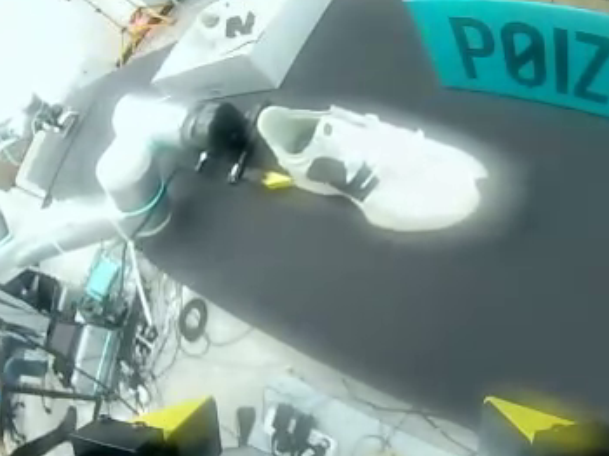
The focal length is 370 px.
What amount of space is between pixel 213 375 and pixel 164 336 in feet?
1.402

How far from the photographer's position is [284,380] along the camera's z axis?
4.048 ft

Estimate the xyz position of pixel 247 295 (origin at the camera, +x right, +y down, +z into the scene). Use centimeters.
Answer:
(-8.2, 9.4, 51.7)

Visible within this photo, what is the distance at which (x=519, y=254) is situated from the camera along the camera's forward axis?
336 millimetres

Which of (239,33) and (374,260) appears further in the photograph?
(239,33)

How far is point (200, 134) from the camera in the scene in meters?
0.508

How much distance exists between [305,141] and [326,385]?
0.916 metres

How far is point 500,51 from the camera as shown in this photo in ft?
1.137

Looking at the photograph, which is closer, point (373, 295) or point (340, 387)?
point (373, 295)

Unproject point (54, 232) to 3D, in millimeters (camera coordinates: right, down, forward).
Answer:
(-480, -7, 587)

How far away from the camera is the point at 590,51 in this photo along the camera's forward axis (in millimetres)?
261

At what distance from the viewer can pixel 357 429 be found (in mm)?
967

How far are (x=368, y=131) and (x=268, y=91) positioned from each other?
36.2 centimetres

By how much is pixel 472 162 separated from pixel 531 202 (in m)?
0.083

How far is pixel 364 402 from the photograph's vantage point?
1.014 metres

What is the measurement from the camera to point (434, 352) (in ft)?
1.148

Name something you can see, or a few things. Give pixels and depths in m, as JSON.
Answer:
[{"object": "white box", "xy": [246, 33], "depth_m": 0.785}, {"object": "shoe", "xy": [376, 167], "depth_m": 0.374}, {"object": "teal shoebox", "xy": [585, 40], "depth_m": 0.255}]
